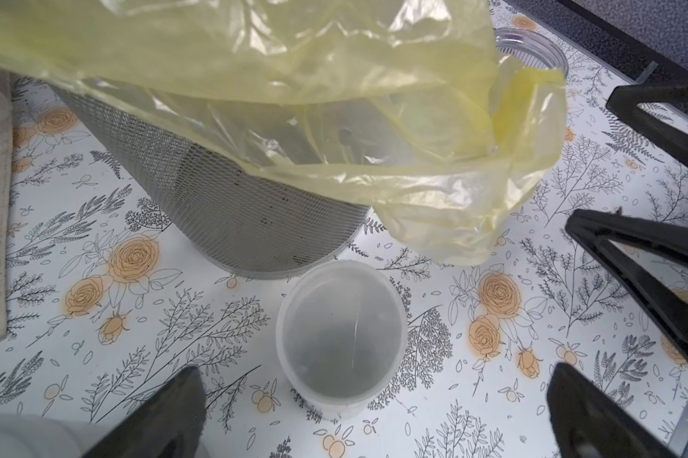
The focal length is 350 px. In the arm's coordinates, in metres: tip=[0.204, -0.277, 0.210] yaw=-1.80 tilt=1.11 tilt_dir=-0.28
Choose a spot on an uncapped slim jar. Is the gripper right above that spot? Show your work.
Uncapped slim jar: at (341, 334)
Spot straight below the gripper: (345, 429)
Offset right in the image ≈ -0.008 m
Offset up in the image ≈ 0.030 m
Image right, in the arm's axes = (cos(yaw), sin(yaw)) = (cos(-1.80), sin(-1.80)) = (-0.227, -0.974)
Image up, in the arm's axes = (-sin(yaw), cos(yaw)) = (0.974, -0.227)
Move = offset right × image right + offset up × image up = -0.008 × (-0.227, -0.974) + 0.030 × (0.974, -0.227) = (0.031, 0.001) m
Goal = tip + move = (0.204, -0.277) + (0.031, 0.001) = (0.235, -0.276) m
Length of the move = √(0.031² + 0.001²) = 0.031 m
Lined up (within 0.02 m)? 0.031 ≥ 0.02, so no
